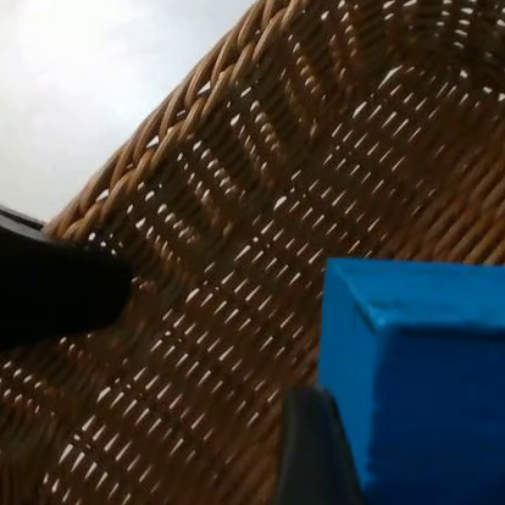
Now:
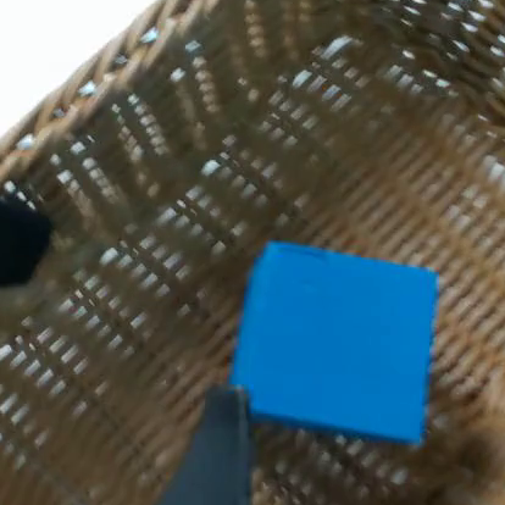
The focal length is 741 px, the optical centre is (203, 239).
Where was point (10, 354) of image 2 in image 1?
[110, 395]
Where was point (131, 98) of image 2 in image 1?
[196, 145]
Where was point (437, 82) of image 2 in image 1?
[498, 98]
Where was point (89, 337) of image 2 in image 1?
[182, 374]
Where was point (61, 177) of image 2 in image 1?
[138, 224]
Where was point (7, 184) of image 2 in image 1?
[91, 236]
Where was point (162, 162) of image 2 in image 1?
[232, 202]
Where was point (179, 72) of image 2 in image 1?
[237, 117]
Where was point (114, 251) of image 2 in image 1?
[196, 290]
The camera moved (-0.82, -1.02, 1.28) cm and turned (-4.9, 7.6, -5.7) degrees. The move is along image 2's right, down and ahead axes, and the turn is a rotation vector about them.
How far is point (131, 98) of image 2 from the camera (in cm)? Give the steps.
In image 1: (196, 145)
Lens distortion: small
Corrected for the turn = (196, 145) rotated by (4.9, -7.6, 5.7) degrees = (109, 73)
Disparity in y = 73 - 98 = -25 px
Pixels from centre = 73 - 239 = -166 px
Depth = (focal length * move down - pixels from centre * move ahead) / disparity = (741 * (-1.02) - (-166) * 1.28) / (-25) = (-755.82 - (-212.48)) / (-25) = -543.34 / (-25) = 21.7 cm
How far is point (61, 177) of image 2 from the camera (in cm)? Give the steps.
In image 1: (138, 224)
Lens distortion: small
Corrected for the turn = (138, 224) rotated by (4.9, -7.6, 5.7) degrees = (42, 148)
Disparity in y = 148 - 177 = -29 px
Pixels from centre = 148 - 239 = -91 px
Depth = (focal length * move down - pixels from centre * move ahead) / disparity = (741 * (-1.02) - (-91) * 1.28) / (-29) = (-755.82 - (-116.48)) / (-29) = -639.34 / (-29) = 22.0 cm
